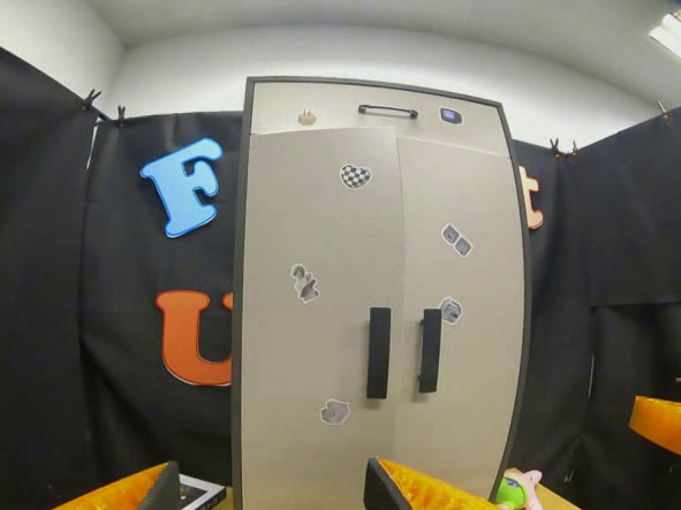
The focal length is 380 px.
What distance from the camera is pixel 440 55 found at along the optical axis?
1.535 m

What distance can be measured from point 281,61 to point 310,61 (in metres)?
0.132

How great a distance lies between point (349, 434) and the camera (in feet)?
1.511

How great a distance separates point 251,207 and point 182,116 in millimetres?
824

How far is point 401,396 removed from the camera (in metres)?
0.492

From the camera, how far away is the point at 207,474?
0.867 meters

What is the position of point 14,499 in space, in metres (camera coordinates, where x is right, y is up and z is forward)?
(-0.786, -0.656, 0.426)

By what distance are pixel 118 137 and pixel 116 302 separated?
638 mm

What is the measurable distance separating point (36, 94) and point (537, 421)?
188.9cm

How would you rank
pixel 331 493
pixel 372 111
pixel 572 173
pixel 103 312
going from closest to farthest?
pixel 331 493
pixel 372 111
pixel 103 312
pixel 572 173

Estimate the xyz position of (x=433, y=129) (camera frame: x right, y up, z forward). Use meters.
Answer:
(0.181, 0.271, 0.648)

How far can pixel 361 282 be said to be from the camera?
1.549ft

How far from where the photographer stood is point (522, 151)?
124.2 centimetres

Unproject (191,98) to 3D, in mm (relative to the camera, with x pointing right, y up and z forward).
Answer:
(-625, 830, 1432)

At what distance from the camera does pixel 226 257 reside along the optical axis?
1.037 metres

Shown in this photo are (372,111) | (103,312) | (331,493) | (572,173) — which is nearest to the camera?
(331,493)

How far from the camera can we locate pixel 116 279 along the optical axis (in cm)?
92.9

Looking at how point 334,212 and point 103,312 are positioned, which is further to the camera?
point 103,312

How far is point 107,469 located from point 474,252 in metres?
1.218

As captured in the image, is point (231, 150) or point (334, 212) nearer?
point (334, 212)

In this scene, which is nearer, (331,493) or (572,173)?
(331,493)

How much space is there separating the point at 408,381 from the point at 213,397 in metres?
0.673

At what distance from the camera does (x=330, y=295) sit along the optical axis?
0.481 m
